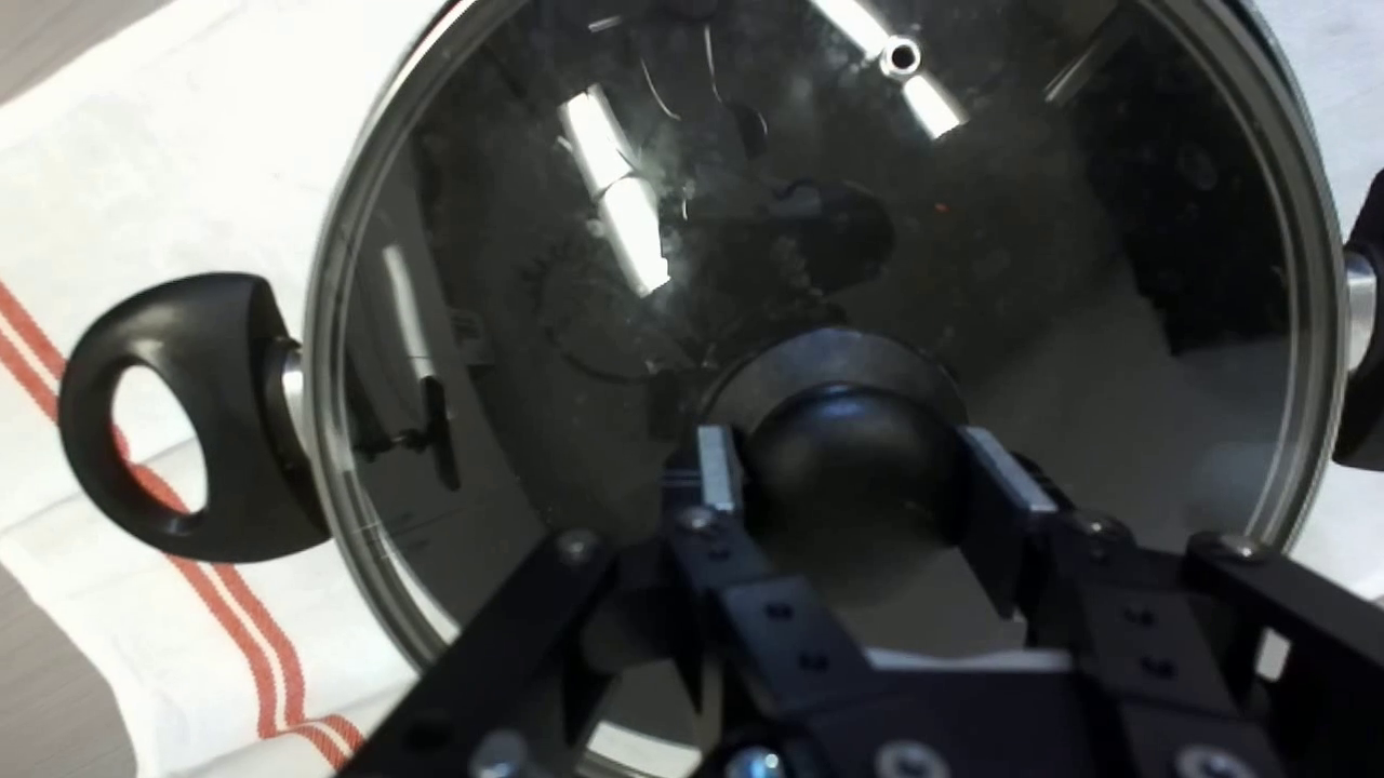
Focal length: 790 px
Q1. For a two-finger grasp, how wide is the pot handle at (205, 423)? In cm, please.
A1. roughly 6.3 centimetres

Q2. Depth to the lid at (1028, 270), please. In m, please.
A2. Around 0.192 metres.

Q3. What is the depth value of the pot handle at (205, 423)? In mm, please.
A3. Looks like 212 millimetres.

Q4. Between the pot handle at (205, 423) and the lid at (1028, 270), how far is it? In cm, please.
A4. Roughly 21.6 centimetres.

